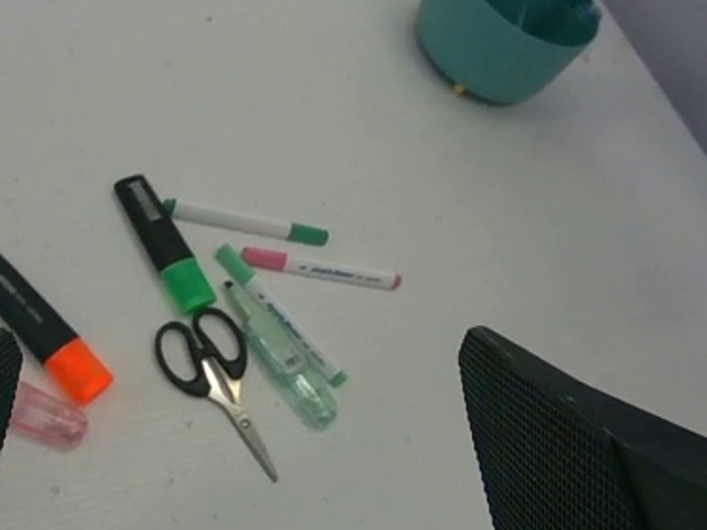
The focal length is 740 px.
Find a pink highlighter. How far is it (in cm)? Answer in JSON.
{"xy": [42, 415], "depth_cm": 40.5}
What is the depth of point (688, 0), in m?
0.834
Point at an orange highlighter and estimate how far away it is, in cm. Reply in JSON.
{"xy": [67, 358], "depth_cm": 42.1}
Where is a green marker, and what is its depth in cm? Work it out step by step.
Position in the image: (290, 371)
Edge pixels: (225, 285), (329, 423)
Size in the image = √((329 - 225)² + (423 - 285)²) = 173 px
Actual size ≈ 11.2 cm
Distance from the camera = focal length × actual size / size in the image = 740 × 11.2 / 173 = 47.9 cm
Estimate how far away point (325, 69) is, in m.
0.642
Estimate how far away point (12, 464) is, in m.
0.397
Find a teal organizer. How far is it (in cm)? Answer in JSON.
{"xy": [501, 27], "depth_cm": 61.3}
